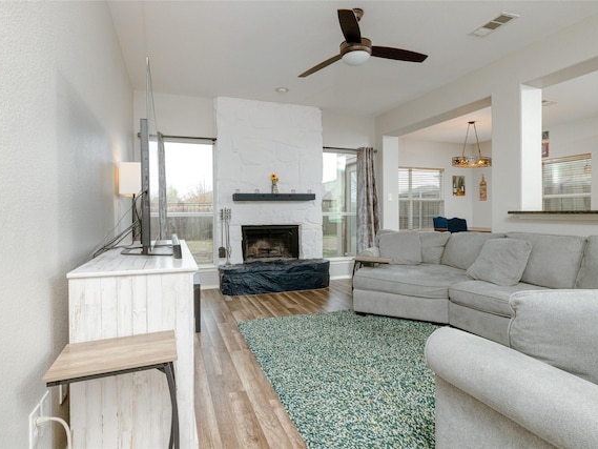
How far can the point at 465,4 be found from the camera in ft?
9.05

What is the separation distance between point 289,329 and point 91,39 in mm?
2655

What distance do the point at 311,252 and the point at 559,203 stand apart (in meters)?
5.16

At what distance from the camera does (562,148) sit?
6547 millimetres

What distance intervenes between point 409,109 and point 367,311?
3257 mm

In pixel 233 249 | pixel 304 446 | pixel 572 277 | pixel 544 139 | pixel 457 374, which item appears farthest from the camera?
pixel 544 139

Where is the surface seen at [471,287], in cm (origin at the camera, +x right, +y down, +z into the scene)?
(150, 55, 298)

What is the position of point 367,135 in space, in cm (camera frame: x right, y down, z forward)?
(121, -159, 603)

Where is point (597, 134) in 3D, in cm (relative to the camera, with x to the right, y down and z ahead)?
(516, -157, 600)

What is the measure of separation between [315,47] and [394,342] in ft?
9.52

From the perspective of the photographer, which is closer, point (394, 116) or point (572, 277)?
point (572, 277)

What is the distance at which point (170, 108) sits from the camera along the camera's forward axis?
186 inches

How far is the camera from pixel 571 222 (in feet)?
10.5

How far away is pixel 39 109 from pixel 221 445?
1605 millimetres

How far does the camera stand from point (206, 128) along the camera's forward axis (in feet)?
16.1

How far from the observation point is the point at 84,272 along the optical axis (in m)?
1.24

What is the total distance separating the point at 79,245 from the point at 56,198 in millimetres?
472

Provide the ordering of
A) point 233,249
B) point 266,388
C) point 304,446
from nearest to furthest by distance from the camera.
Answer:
point 304,446 < point 266,388 < point 233,249

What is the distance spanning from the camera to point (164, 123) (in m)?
4.69

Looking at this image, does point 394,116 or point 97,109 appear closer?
point 97,109

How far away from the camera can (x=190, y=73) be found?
3989 mm

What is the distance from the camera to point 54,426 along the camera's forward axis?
4.28 ft
